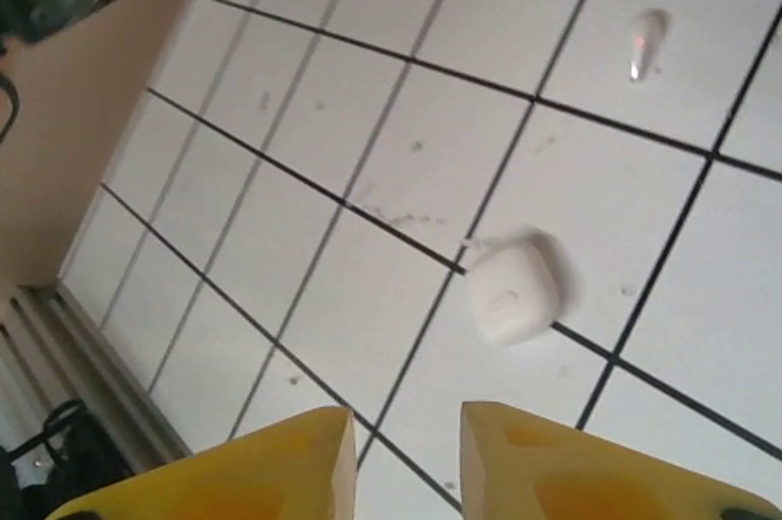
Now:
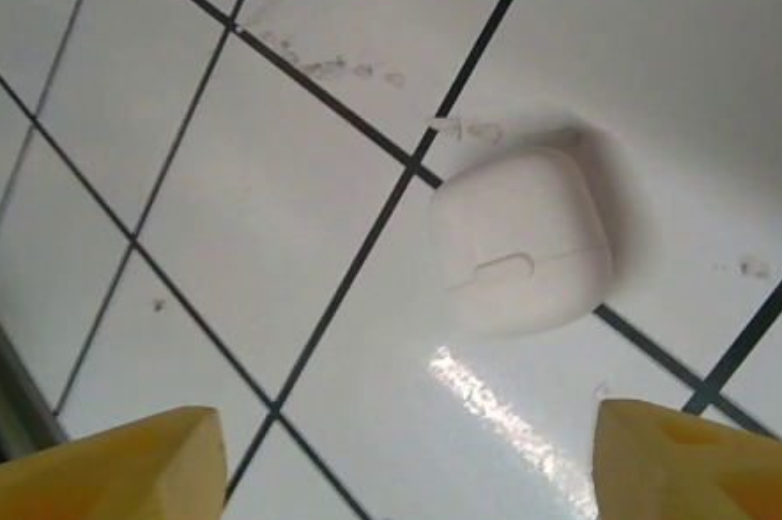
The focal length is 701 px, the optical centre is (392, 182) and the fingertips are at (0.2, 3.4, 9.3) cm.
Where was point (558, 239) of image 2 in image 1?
[529, 284]
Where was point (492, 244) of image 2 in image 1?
[495, 291]
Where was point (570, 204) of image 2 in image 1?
[534, 267]
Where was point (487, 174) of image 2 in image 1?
[490, 259]
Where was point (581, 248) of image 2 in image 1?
[541, 288]
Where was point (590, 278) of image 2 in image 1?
[547, 305]
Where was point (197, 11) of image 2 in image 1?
[321, 197]
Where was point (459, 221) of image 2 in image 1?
[478, 284]
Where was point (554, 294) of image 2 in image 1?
[528, 312]
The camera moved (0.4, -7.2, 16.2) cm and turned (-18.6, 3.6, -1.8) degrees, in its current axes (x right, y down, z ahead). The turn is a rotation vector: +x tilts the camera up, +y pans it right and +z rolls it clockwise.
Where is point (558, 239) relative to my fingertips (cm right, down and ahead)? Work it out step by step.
Same point in image 1: (529, 284)
Lens distortion: small
Without the rotation = (529, 284) rotated by (18.6, -3.6, 1.8) degrees = (484, 58)
Parallax in y = 58 - 239 = -181 px
Pixels from centre = 58 - 182 = -124 px
Depth = (focal length * move down - pixels from centre * move ahead) / parallax = (701 * (-7.2) - (-124) * 16.2) / (-181) = (-5047.2 - (-2008.8)) / (-181) = -3038.4 / (-181) = 16.8 cm
Right of the camera = (x - centre x) * depth / focal length = (558 - 392) * 16.8 / 701 = 4.0 cm
Down from the camera = (y - centre y) * depth / focal length = (239 - 182) * 16.8 / 701 = 1.4 cm
From the fingertips = (right, down, depth) - fingertips = (4.0, 1.4, 16.8) - (0.2, 3.4, 9.3) = (3.8, -2.0, 7.5) cm
Between the fingers? no
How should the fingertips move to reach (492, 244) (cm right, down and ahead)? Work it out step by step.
Same point in image 1: (495, 291)
Lens distortion: small
Without the rotation = (495, 291) rotated by (18.6, -3.6, 1.8) degrees = (450, 64)
Parallax in y = 64 - 244 = -180 px
Pixels from centre = 64 - 182 = -118 px
Depth = (focal length * move down - pixels from centre * move ahead) / parallax = (701 * (-7.2) - (-118) * 16.2) / (-180) = (-5047.2 - (-1911.6)) / (-180) = -3135.6 / (-180) = 17.4 cm
Right of the camera = (x - centre x) * depth / focal length = (492 - 392) * 17.4 / 701 = 2.5 cm
Down from the camera = (y - centre y) * depth / focal length = (244 - 182) * 17.4 / 701 = 1.5 cm
From the fingertips = (right, down, depth) - fingertips = (2.5, 1.5, 17.4) - (0.2, 3.4, 9.3) = (2.3, -1.9, 8.1) cm
Between the fingers? no
